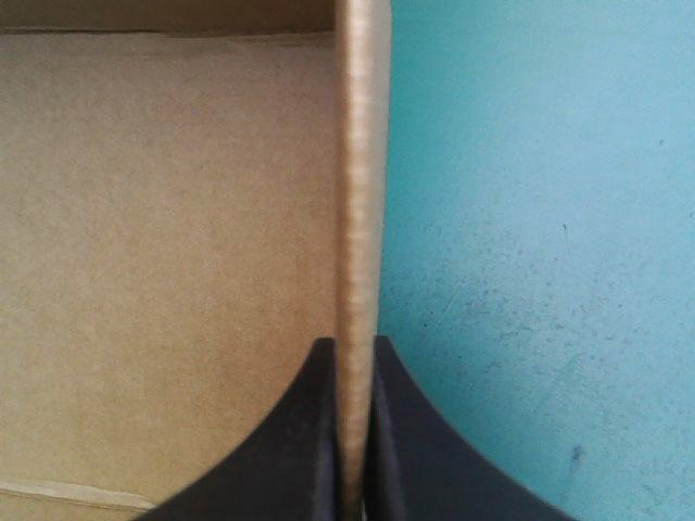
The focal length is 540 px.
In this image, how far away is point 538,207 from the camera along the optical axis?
383mm

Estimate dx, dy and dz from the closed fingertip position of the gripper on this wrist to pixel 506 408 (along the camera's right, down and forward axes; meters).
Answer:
(0.101, 0.079, 0.222)

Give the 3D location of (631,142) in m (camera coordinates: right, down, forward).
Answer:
(0.200, -0.065, 0.380)

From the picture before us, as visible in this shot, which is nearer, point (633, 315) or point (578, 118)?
point (633, 315)

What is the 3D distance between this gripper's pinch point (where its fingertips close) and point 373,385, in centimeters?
3.0

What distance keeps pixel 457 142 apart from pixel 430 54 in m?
0.089

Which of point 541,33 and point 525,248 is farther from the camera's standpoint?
point 541,33

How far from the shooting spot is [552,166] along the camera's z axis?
0.390m

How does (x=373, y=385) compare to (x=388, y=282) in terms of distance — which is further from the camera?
(x=388, y=282)

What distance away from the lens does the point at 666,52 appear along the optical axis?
395 millimetres

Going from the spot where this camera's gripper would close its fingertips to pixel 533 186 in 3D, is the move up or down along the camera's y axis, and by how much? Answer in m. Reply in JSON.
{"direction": "up", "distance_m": 0.068}

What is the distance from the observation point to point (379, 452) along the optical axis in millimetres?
80

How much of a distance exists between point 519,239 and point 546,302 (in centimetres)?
4.8

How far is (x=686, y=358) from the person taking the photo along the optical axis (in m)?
0.325

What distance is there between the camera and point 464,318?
372mm

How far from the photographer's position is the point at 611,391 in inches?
13.03

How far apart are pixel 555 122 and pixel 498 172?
5.6 centimetres

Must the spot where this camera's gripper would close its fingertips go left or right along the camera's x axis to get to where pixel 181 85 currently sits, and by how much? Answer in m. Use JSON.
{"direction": "left", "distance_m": 0.054}

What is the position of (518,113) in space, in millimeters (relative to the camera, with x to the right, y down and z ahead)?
(132, -93, 412)

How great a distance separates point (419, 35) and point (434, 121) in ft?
0.289

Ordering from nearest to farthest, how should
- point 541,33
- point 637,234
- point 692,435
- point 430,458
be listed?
point 430,458, point 692,435, point 637,234, point 541,33

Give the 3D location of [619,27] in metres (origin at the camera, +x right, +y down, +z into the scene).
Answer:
(0.208, -0.158, 0.413)

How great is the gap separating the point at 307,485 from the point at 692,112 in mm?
410

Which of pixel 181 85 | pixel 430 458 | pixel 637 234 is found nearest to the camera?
pixel 430 458

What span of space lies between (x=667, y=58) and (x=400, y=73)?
0.650 ft

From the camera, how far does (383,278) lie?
0.398 metres

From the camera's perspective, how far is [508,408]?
34.4 centimetres
